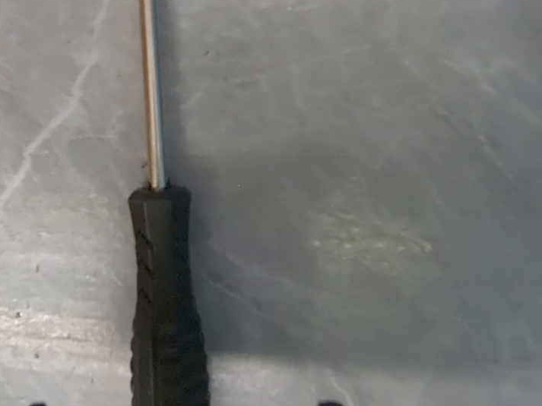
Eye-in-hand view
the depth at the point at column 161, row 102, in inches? approx. 4.9 in
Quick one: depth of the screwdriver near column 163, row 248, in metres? approx. 0.122 m
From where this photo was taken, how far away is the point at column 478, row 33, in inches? approx. 5.1 in
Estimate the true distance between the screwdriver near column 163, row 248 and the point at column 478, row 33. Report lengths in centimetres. approx. 9.0 cm
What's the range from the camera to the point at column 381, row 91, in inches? approx. 5.1 in
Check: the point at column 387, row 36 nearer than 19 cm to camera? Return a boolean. true
